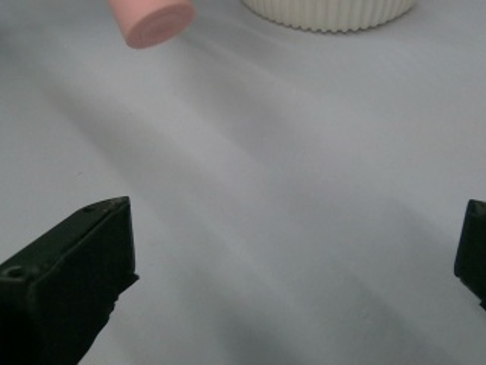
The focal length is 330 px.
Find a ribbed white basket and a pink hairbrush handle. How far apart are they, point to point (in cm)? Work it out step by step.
Ribbed white basket: pixel (327, 15), depth ≈ 22.0 cm
Pink hairbrush handle: pixel (151, 19), depth ≈ 13.0 cm
Difference in the image plane ≈ 10.0 cm
Depth difference = 22.0 − 13.0 = 9.0 cm
Straight-line distance = √(difference in the image plane² + depth difference²) = √(10.0² + 9.0²) = 13.5 cm
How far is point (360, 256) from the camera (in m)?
0.13
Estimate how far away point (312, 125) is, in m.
0.18
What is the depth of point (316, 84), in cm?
19.7
